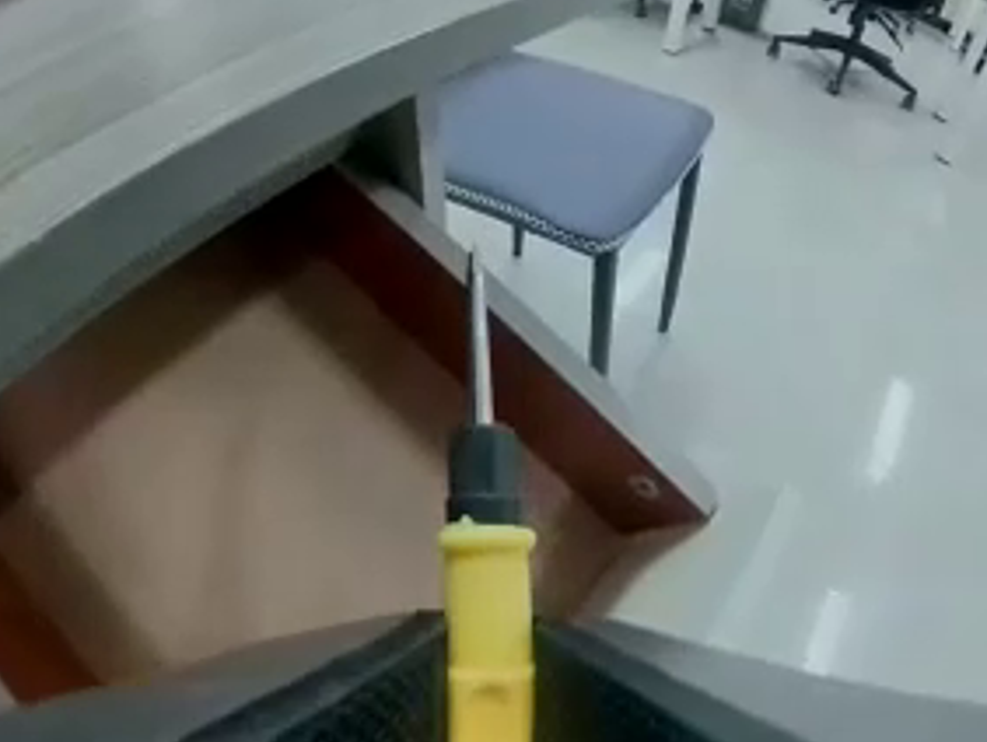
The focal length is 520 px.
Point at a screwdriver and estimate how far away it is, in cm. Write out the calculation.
Pixel: (481, 575)
Edge pixels: (447, 620), (535, 618)
Size in pixels = √((535 - 447)² + (620 - 618)²) = 88 px
Real size ≈ 1.8 cm
Distance from the camera = focal length · real size / size in pixels = 520 · 1.8 / 88 = 10.6 cm
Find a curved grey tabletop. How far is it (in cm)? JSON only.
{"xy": [64, 127], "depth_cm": 7.6}
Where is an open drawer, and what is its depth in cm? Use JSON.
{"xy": [176, 502], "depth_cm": 17.7}
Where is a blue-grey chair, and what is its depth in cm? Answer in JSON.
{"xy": [551, 141], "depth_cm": 63.4}
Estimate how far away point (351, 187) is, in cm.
18.3
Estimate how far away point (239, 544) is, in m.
0.18
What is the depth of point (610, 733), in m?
0.07
